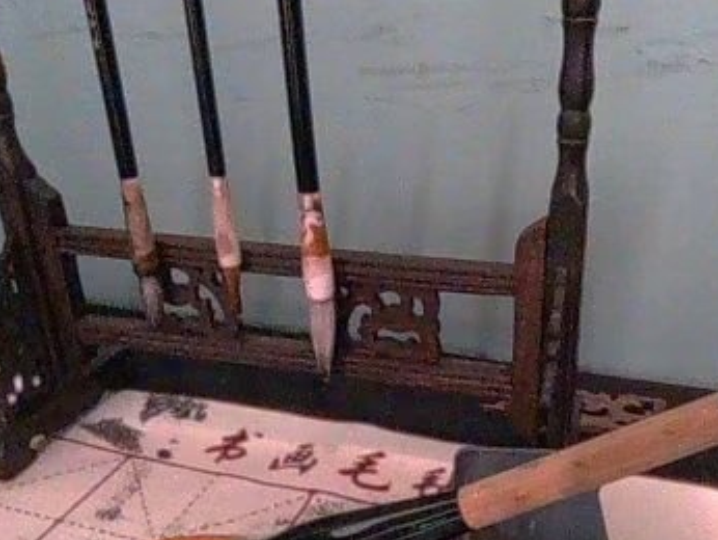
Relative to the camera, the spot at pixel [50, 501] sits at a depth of 38 cm.
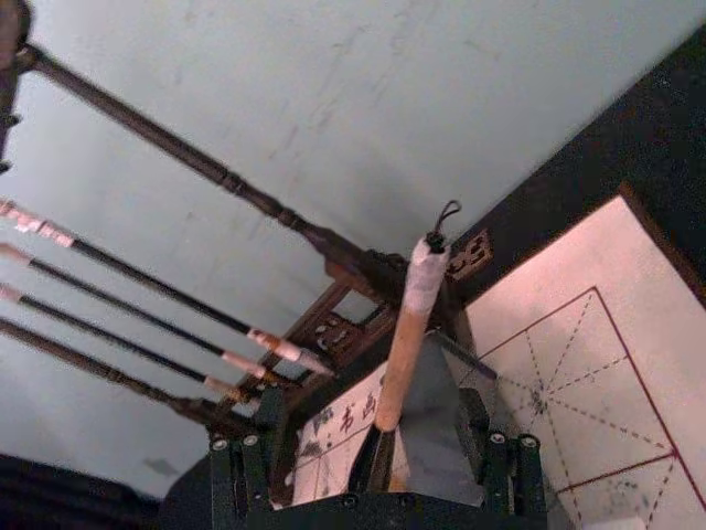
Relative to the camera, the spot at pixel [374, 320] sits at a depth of 34 cm.
